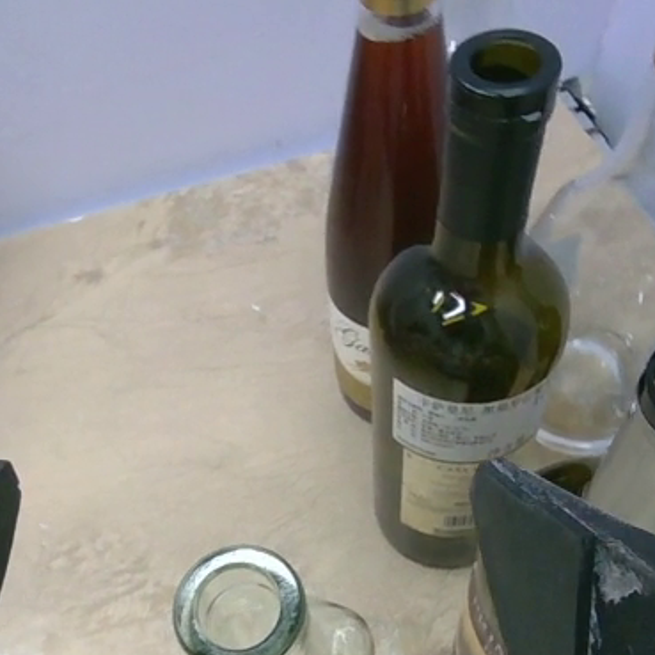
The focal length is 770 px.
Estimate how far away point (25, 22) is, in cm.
50.5
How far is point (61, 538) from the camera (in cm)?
47.1
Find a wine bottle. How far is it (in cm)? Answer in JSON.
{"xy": [471, 293], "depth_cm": 26.3}
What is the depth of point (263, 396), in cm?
50.6
